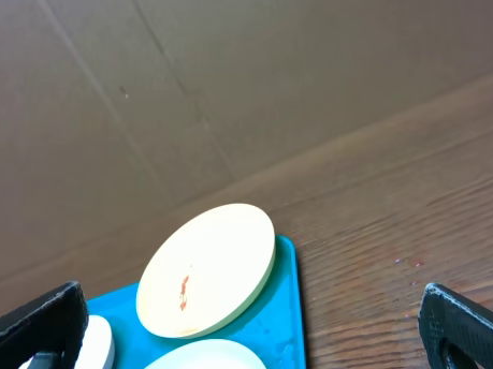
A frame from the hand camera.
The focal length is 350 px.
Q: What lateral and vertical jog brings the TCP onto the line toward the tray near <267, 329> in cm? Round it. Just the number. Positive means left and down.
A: (-1, 19)
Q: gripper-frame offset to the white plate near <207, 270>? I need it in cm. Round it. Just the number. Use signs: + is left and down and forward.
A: (6, 22, 27)
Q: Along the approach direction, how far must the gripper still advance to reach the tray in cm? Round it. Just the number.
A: 16
